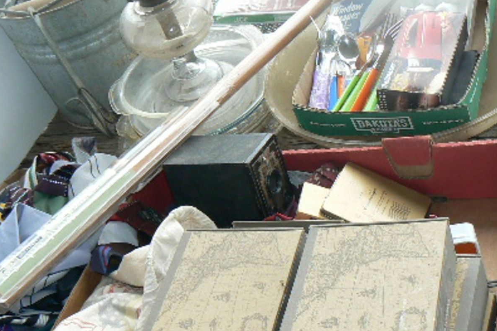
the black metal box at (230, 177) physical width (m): 0.18
